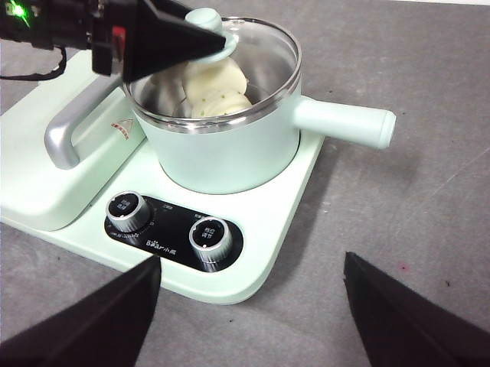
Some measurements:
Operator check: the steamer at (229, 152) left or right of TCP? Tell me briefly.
The steamer at (229, 152) is positioned to the gripper's left.
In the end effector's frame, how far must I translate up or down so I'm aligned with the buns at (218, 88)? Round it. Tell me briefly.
Shift 4 cm up.
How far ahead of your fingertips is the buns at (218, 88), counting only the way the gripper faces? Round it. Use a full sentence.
To be level with the buns at (218, 88), the gripper must still advance 24 cm.
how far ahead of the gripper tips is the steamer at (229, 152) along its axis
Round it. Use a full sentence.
Ignoring sideways offset, the steamer at (229, 152) is ahead of the fingertips along the tool axis by 17 cm.
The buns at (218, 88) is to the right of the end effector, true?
no
